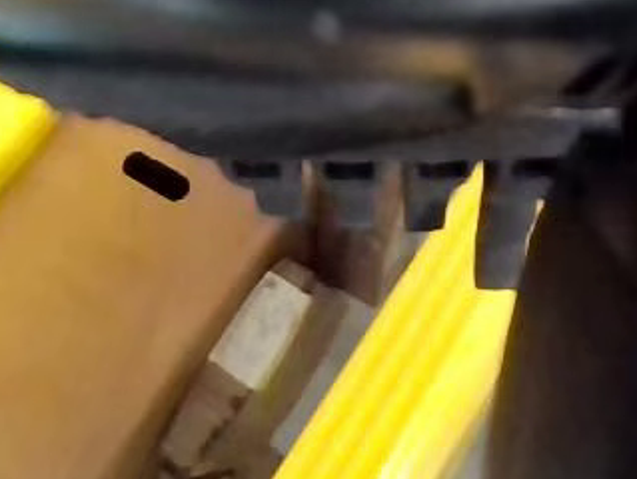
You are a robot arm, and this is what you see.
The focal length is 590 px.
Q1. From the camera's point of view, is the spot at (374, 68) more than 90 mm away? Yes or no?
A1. No

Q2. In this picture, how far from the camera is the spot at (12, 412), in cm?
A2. 55.6 cm

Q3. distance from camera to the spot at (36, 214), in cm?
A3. 61.4 cm

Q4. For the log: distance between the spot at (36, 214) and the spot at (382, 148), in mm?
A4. 607 mm

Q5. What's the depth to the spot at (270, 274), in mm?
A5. 565 mm

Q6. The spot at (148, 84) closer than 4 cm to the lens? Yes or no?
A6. No

